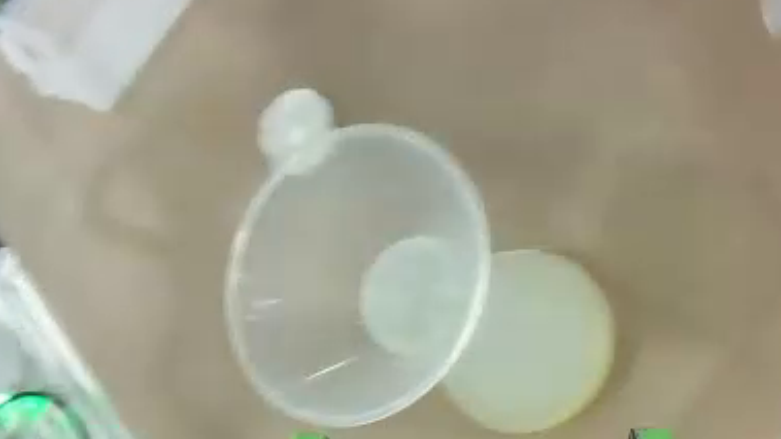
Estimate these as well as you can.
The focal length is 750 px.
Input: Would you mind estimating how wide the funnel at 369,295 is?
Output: roughly 0.078m
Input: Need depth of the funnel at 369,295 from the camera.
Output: The depth is 0.291m.
